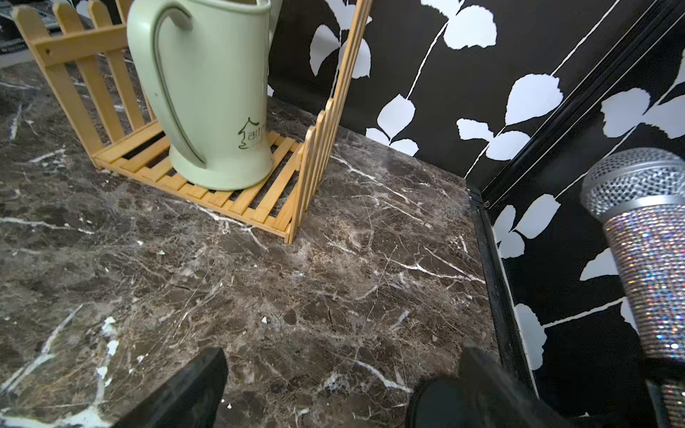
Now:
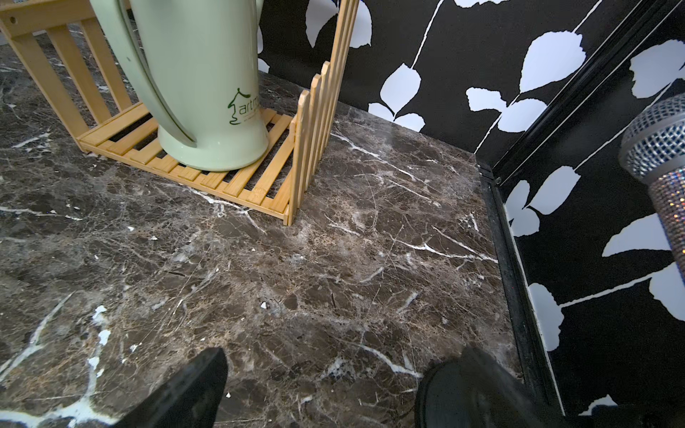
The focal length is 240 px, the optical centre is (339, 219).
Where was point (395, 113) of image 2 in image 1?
[391, 138]
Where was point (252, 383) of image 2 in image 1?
[252, 395]
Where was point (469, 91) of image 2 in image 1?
[459, 121]
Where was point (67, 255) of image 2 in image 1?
[79, 267]
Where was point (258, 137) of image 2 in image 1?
[264, 160]
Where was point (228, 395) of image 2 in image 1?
[229, 406]
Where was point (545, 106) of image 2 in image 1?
[528, 138]
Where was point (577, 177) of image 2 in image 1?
[557, 204]
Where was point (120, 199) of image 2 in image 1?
[130, 214]
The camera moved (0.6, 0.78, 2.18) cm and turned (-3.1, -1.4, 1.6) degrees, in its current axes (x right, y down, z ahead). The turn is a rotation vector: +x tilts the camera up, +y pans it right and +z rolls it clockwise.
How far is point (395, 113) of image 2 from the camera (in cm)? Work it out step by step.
Match in image 1: (391, 138)
Lens distortion: small, but non-square pixels can throw off triangulation
Depth ≈ 57.5 cm
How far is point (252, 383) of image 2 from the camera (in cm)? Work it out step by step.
Match in image 1: (252, 395)
Lens distortion: small, but non-square pixels can throw off triangulation
Depth ≈ 22.3 cm
